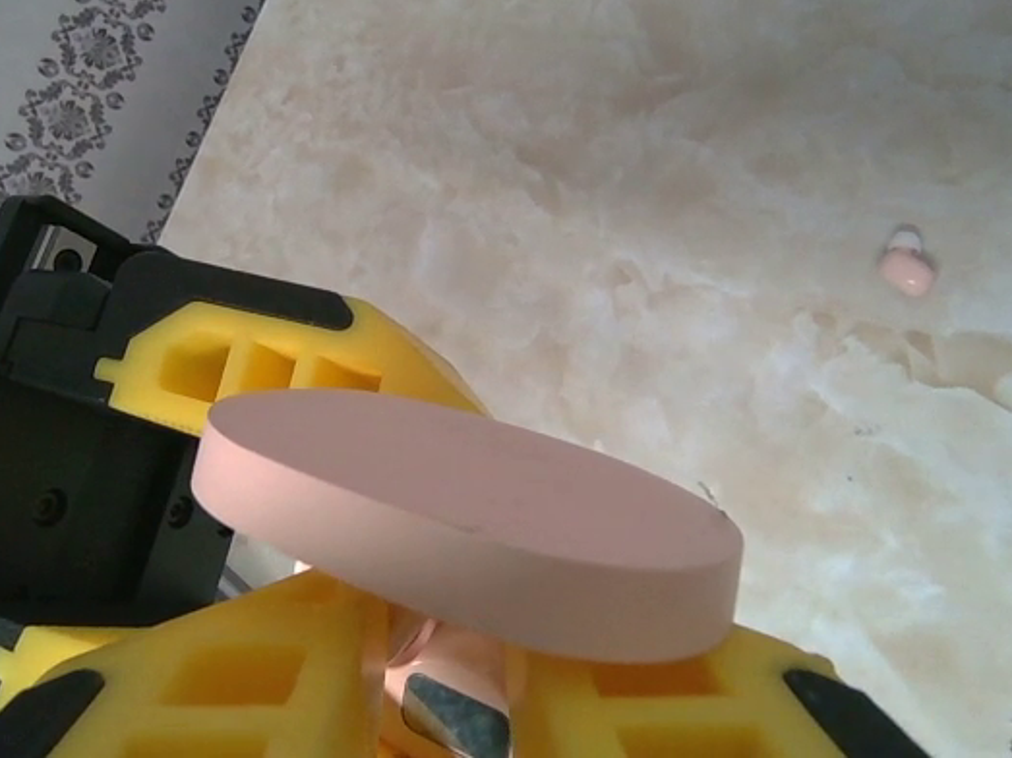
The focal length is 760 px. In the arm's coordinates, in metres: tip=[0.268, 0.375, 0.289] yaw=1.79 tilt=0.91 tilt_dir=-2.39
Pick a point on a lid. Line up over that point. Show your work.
Lid: at (459, 507)
Where the gripper would land: (803, 547)
Gap right in the picture ≈ 0.018 m (as if seen from straight overhead; perspective puts the point's pixel left of the landing spot)
Gap up in the picture ≈ 0.009 m
Picture right, in the arm's axes = (cos(yaw), sin(yaw)) = (cos(1.79), sin(1.79)) = (-0.217, 0.976)
Picture up, in the arm's axes = (-sin(yaw), cos(yaw)) = (-0.976, -0.217)
Move = gap right · picture right + gap up · picture up = 0.018 · (-0.217, 0.976) + 0.009 · (-0.976, -0.217) = (-0.013, 0.016) m
Target = tip + move = (0.268, 0.375) + (-0.013, 0.016) = (0.255, 0.391) m
Distance to move = √((-0.013)² + 0.016²) = 0.021 m
Lined up before the move (within 0.02 m)? 0.021 ≥ 0.02, so no
